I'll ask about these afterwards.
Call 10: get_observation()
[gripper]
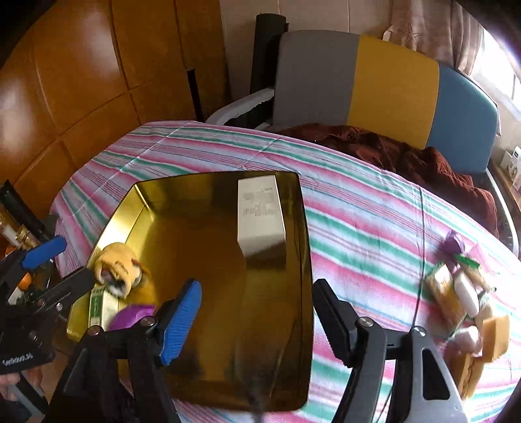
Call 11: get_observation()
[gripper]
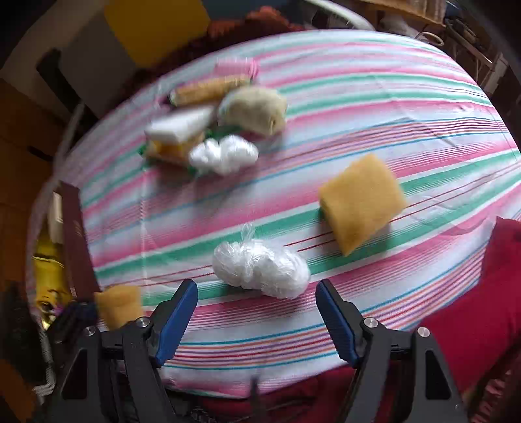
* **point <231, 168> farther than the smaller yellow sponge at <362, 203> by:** 51 millimeters.
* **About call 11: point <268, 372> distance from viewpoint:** 149 millimeters.
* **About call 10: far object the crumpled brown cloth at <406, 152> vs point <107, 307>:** The crumpled brown cloth at <406, 152>.
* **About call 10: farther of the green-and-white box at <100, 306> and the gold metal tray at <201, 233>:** The gold metal tray.
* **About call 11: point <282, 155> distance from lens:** 198 millimeters.
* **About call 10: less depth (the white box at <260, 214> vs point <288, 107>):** The white box at <260, 214>.
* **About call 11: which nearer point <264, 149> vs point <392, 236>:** Point <392, 236>.
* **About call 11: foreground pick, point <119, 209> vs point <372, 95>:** Point <372, 95>.
